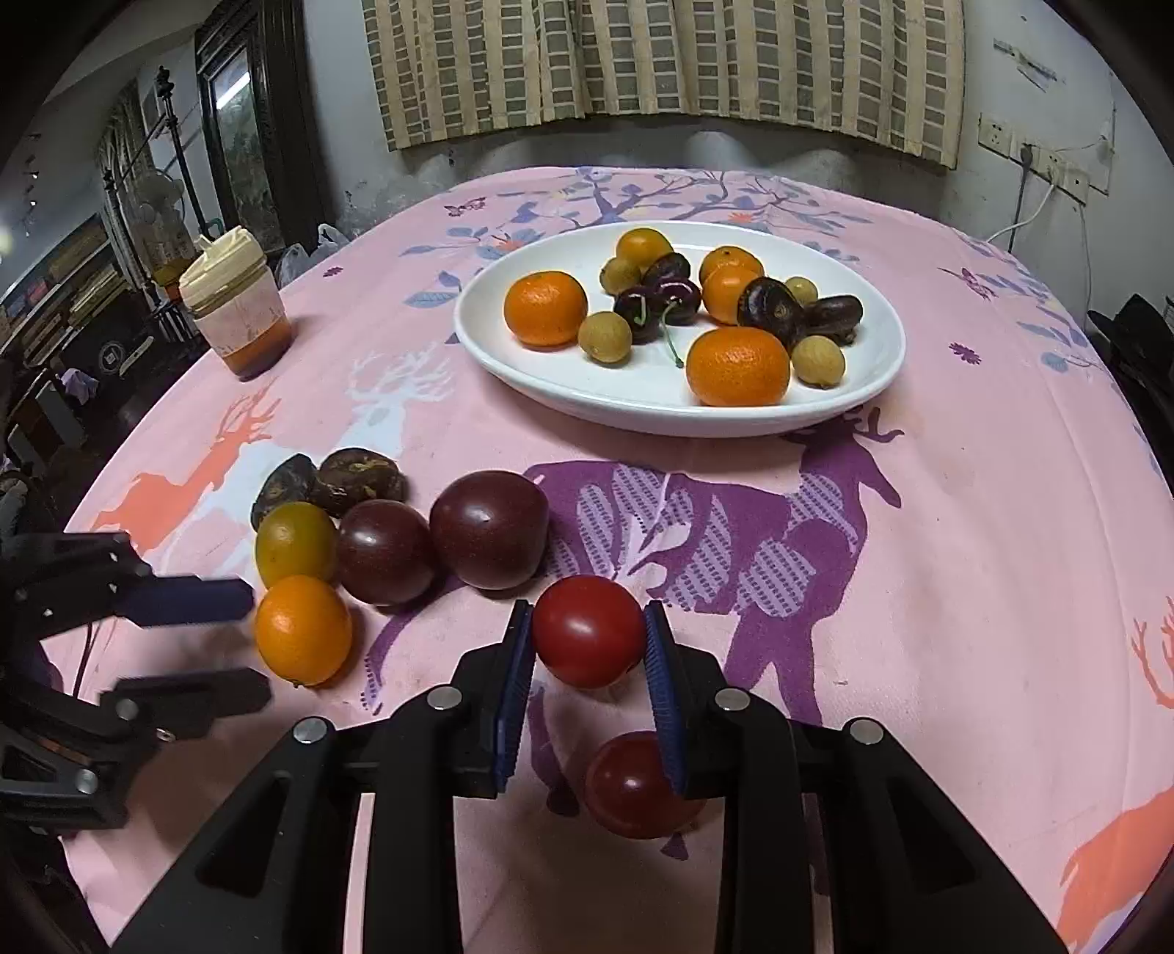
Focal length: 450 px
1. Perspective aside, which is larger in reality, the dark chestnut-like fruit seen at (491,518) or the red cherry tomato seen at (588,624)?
dark chestnut-like fruit
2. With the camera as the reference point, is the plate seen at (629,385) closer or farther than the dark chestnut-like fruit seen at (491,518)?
farther
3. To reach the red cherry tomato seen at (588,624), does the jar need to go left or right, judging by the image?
right
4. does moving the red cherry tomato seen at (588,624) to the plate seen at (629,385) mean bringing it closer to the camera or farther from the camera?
farther
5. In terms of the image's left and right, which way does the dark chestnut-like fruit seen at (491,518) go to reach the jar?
left
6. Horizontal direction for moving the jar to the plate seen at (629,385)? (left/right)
right
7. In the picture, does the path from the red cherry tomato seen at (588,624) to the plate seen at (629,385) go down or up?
up
